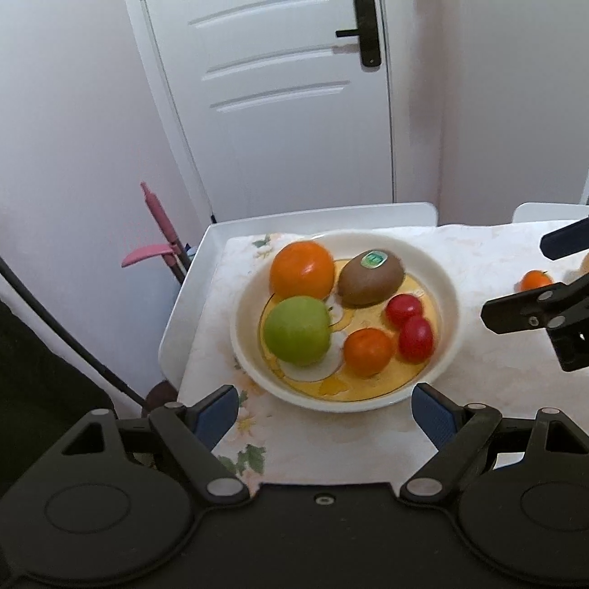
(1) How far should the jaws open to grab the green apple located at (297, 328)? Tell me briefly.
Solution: Around 5.1 cm across.
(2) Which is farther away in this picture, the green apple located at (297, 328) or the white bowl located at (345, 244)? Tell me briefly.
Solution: The white bowl, I'd say.
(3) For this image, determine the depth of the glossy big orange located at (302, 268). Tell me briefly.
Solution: Its depth is about 29.0 cm.
